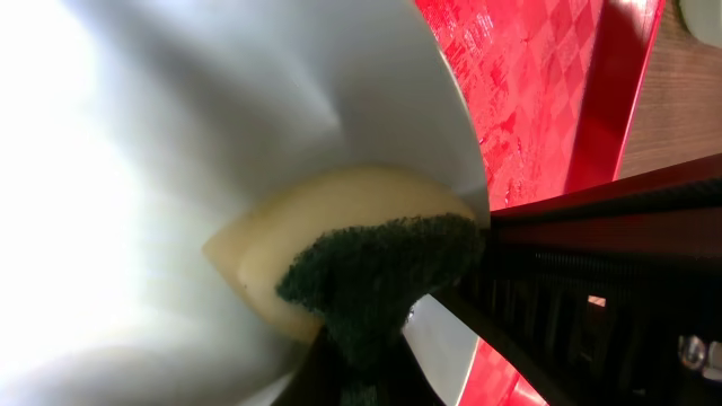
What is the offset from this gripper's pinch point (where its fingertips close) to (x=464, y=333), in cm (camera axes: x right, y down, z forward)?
(3.3, 0.6, 1.8)

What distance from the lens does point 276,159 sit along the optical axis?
71 millimetres

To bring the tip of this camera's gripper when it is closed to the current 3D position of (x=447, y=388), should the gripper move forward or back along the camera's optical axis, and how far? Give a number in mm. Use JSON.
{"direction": "forward", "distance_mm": 22}

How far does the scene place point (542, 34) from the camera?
0.389 ft

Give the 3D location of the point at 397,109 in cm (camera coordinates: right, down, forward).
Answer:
(0.7, -1.9, 7.3)

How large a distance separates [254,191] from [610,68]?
149 millimetres

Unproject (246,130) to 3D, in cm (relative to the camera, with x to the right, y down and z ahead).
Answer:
(-2.1, -1.3, 6.6)

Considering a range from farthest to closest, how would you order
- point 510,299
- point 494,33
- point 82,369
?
point 494,33 > point 510,299 > point 82,369

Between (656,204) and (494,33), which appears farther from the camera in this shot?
(494,33)

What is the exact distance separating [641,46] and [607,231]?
11.7 centimetres

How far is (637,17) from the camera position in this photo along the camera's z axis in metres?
0.137

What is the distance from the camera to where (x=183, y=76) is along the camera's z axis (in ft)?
0.188

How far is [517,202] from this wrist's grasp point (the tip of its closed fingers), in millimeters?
82

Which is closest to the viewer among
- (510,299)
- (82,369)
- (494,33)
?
(82,369)

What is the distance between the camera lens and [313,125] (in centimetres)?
7.1

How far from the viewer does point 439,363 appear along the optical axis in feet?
0.372

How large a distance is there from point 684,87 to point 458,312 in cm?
23.9

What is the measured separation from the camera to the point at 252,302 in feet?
0.246

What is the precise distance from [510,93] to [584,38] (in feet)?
0.158

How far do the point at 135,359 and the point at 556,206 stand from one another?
0.090 metres

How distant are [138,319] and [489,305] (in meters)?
0.076

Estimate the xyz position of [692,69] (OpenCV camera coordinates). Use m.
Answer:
(0.202, -0.082, 0.222)

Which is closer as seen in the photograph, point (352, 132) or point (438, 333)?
point (352, 132)

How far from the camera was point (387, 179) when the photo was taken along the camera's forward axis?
0.077 meters

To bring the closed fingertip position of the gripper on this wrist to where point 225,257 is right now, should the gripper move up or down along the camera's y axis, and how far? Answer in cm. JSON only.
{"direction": "up", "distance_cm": 2.3}

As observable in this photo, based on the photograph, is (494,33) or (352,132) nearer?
(352,132)

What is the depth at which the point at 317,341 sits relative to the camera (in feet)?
0.252
